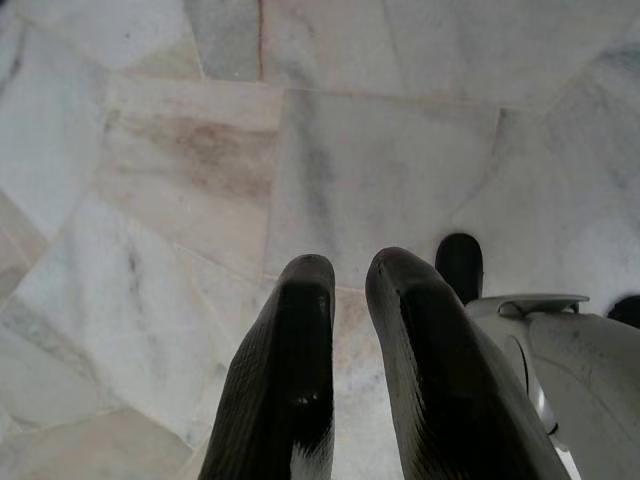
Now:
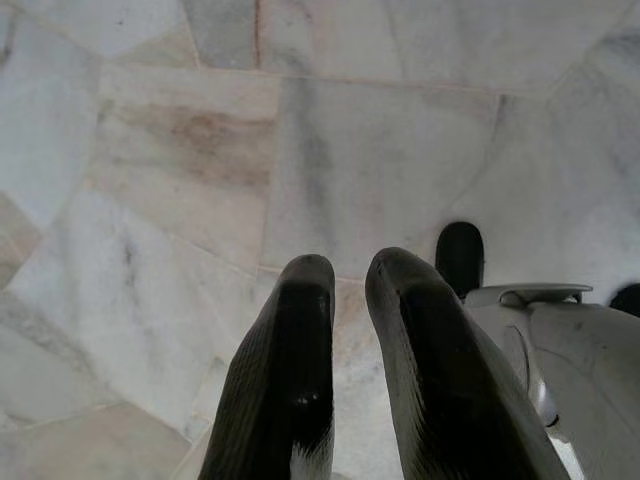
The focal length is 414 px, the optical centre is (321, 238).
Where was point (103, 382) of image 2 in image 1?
[107, 388]
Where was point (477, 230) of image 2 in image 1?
[476, 242]
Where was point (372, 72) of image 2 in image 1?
[374, 85]
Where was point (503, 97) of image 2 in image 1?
[503, 111]
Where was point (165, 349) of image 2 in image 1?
[168, 356]
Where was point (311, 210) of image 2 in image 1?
[313, 220]
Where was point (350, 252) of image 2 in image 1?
[351, 262]
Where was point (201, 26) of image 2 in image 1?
[206, 39]
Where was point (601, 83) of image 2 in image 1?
[600, 98]
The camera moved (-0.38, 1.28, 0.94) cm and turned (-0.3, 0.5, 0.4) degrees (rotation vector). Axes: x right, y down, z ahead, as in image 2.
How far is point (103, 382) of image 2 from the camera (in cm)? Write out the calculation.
Match in image 1: (107, 388)
Lens distortion: small
Without the rotation = (107, 388) rotated by (0.3, -0.5, -0.4) degrees = (104, 388)
Parallax in y = 388 - 382 = 6 px, too small to triangulate
Estimated depth: about 78.2 cm
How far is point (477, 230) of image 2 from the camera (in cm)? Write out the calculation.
Match in image 1: (476, 242)
Lens distortion: small
Without the rotation = (476, 242) rotated by (0.3, -0.5, -0.4) degrees = (472, 239)
Parallax in y = 239 - 230 = 9 px, too small to triangulate
Estimated depth: about 64.6 cm
